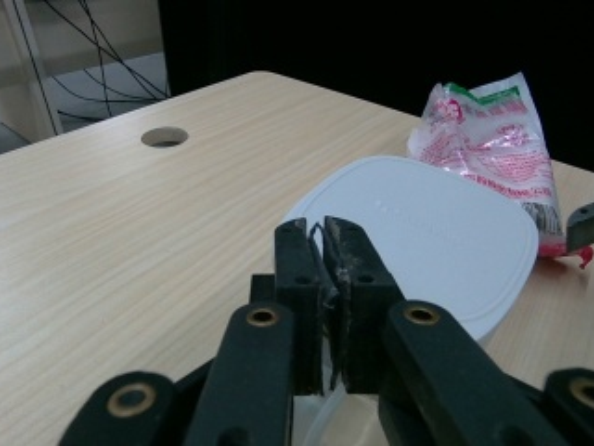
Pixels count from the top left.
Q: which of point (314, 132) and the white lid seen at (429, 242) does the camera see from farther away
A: Point (314, 132)
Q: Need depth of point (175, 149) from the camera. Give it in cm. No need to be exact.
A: 41 centimeters
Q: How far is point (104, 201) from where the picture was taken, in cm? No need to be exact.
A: 33 centimeters
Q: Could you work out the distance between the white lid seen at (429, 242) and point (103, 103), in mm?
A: 1854 millimeters
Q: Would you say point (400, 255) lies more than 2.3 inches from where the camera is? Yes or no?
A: Yes
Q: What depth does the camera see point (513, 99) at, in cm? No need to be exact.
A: 37 centimeters
